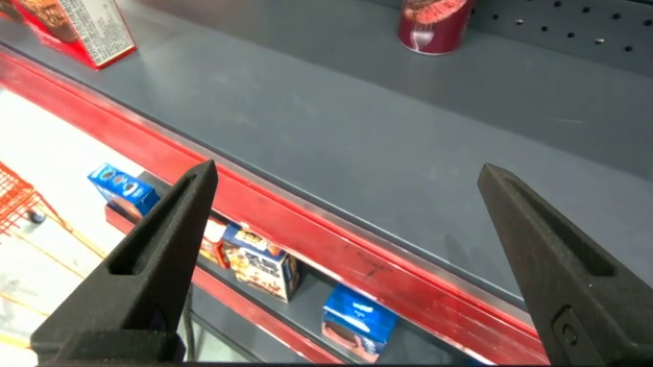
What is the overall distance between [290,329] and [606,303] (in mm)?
588

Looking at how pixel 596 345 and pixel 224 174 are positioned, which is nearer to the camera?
pixel 596 345

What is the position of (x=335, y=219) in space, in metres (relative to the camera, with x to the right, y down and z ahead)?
(0.006, 0.027, 0.260)

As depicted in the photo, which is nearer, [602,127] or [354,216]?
[354,216]

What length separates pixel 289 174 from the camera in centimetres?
27.1

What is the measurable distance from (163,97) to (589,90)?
1.439ft

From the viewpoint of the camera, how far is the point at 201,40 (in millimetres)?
382

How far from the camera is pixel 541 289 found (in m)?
0.088

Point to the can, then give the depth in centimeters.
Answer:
[434, 20], 34.8 centimeters

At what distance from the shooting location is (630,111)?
34.5cm

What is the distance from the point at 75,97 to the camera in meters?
0.339

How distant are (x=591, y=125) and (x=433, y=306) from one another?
242 mm

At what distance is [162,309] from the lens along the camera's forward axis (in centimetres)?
7.8

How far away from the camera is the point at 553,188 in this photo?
0.279 metres

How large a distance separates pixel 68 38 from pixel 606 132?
0.524 metres

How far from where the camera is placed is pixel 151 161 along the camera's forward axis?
334 mm

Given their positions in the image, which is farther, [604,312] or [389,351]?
[389,351]

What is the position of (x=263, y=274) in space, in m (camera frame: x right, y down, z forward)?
(-0.109, 0.155, 0.578)
